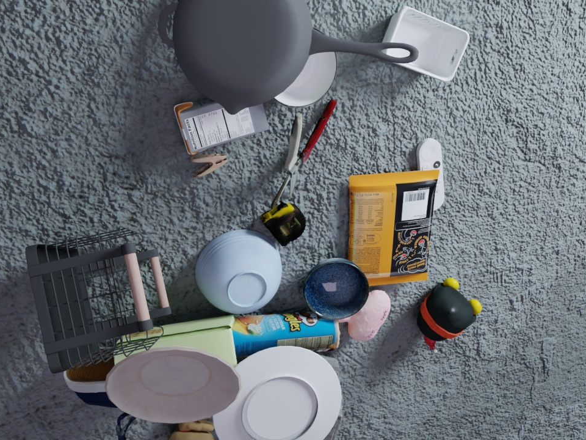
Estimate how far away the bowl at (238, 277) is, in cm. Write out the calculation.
Edge pixels: (195, 272), (282, 272)
Physical size ≈ 14.5 cm
Size in the image = 282 - 195 = 87 px
Focal length ≈ 560 px
Depth = focal length · physical size / size in the image = 560 · 14.5 / 87 = 93.3 cm
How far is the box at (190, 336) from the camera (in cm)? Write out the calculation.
Edge pixels: (153, 344), (237, 362)
Physical size ≈ 13.5 cm
Size in the image = √((237 - 153)² + (362 - 344)²) = 86 px
Depth = focal length · physical size / size in the image = 560 · 13.5 / 86 = 87.9 cm
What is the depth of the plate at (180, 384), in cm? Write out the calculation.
Edge pixels: (105, 384), (240, 384)
Physical size ≈ 19.2 cm
Size in the image = 240 - 105 = 135 px
Depth = focal length · physical size / size in the image = 560 · 19.2 / 135 = 79.6 cm
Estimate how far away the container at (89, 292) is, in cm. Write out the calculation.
Edge pixels: (35, 309), (164, 283)
Physical size ≈ 18.3 cm
Size in the image = √((164 - 35)² + (309 - 283)²) = 132 px
Depth = focal length · physical size / size in the image = 560 · 18.3 / 132 = 77.6 cm
